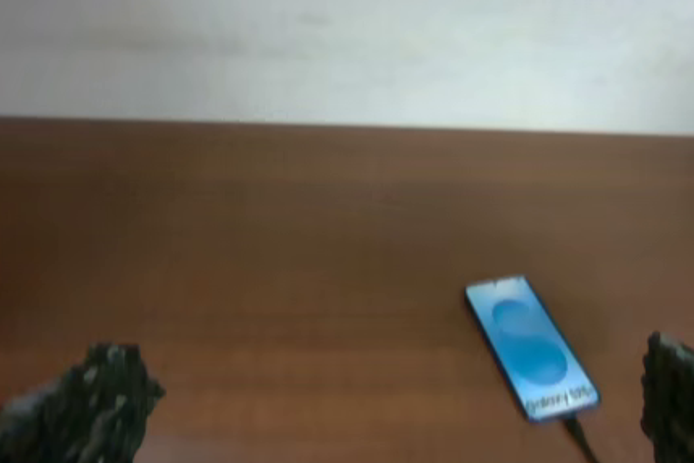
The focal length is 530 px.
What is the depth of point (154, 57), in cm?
75.8
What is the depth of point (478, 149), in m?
0.816
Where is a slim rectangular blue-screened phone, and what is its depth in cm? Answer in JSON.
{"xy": [555, 392], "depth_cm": 47.6}
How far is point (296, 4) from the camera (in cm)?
72.8
